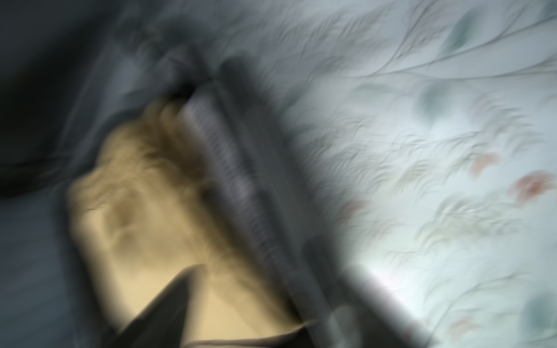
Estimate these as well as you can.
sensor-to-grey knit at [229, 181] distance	0.19 meters
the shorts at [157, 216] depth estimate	0.17 meters
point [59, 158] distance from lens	0.29 meters
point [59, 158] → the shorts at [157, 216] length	0.26 meters
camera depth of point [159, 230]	0.17 meters
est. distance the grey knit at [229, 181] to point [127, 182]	0.09 meters
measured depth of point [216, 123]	0.20 meters
